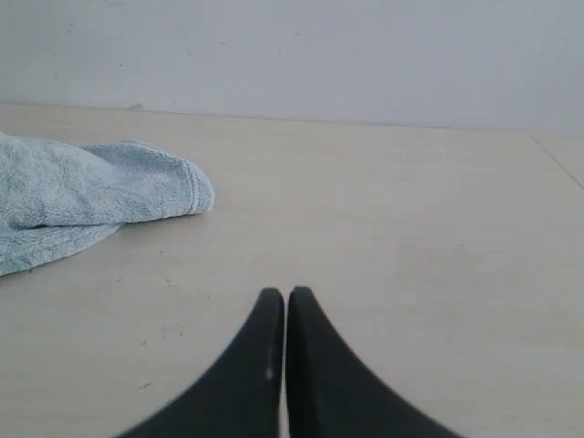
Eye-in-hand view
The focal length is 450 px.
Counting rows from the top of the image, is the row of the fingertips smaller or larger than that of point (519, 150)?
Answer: larger
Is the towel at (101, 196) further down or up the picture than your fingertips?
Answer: up
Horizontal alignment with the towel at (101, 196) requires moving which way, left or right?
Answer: left
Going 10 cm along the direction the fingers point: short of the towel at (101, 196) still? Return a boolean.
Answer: true
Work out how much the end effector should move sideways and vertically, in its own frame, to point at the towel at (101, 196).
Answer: left by 16.4 cm, down by 6.6 cm
